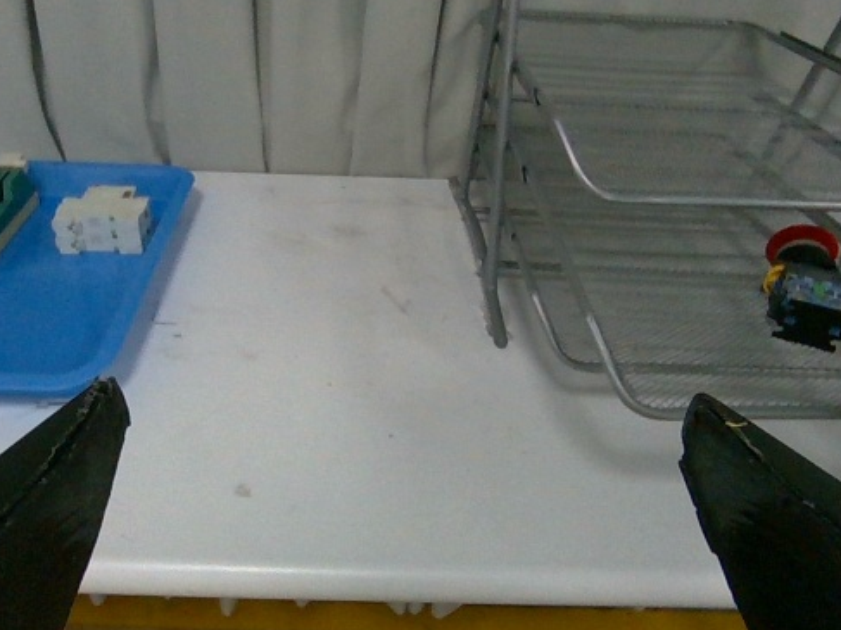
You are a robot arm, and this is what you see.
How big is the sideways gap from the hand to the button @ <810, 287>, and which way?
Answer: 25.5cm to the right
Please estimate how far the button @ <810, 287> lies ahead of the gripper tips along its pointing axis.
Answer: approximately 23.4cm
